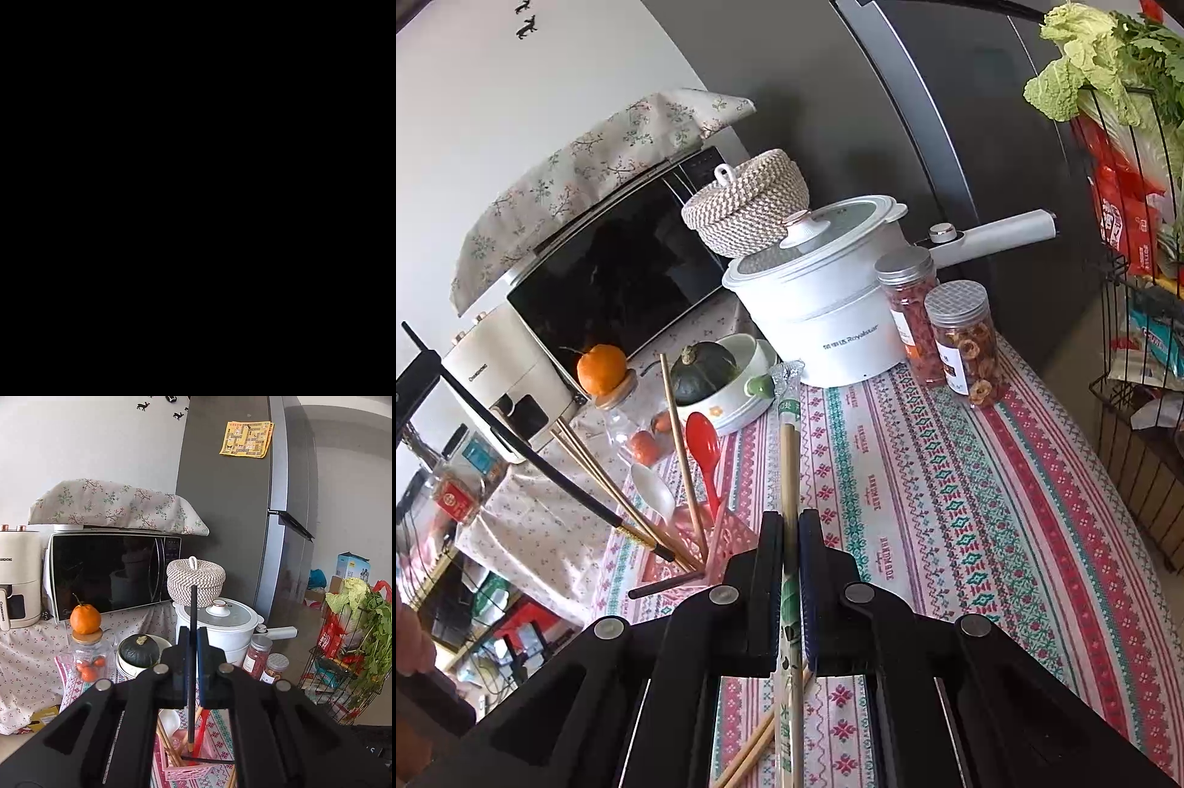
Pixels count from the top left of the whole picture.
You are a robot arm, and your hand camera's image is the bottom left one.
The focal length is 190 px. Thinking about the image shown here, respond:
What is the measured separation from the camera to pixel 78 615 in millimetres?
360

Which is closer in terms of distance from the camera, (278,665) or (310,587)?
(278,665)

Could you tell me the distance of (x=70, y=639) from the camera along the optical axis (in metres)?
0.480

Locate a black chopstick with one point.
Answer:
(191, 667)

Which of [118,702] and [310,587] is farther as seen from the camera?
[310,587]

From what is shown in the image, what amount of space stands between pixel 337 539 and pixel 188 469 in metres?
2.391

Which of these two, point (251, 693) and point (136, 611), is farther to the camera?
point (136, 611)

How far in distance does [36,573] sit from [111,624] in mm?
312

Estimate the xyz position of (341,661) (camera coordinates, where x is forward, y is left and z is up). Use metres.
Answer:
(0.385, -0.424, -0.206)

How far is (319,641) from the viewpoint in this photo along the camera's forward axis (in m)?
0.466

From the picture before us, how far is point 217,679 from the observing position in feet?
0.249

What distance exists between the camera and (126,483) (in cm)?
72.1

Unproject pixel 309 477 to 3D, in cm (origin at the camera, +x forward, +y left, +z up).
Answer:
(75.0, -64.5, 63.3)

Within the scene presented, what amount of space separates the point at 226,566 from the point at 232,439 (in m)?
0.575

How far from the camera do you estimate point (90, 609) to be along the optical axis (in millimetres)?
388

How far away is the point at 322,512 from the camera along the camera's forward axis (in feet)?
6.806

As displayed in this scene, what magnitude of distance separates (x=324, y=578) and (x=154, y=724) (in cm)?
283.5

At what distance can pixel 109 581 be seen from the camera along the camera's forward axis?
0.511 metres

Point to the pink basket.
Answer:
(189, 768)
